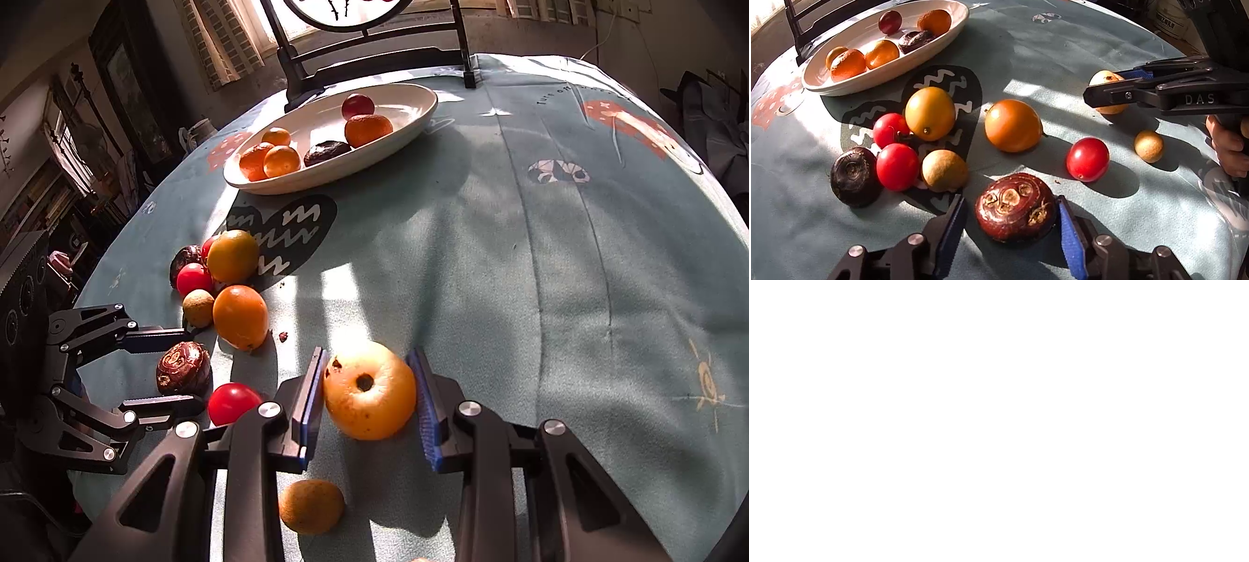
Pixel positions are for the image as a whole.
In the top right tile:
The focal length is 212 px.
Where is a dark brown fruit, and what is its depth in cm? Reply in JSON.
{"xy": [1015, 207], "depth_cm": 10.4}
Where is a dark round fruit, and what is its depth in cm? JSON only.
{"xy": [854, 175], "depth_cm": 11.4}
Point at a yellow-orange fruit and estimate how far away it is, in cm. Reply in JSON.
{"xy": [930, 113], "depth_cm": 13.2}
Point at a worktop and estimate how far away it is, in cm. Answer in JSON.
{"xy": [1078, 47], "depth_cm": 24.2}
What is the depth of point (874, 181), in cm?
12.0
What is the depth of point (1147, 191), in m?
0.132
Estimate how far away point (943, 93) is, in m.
0.142
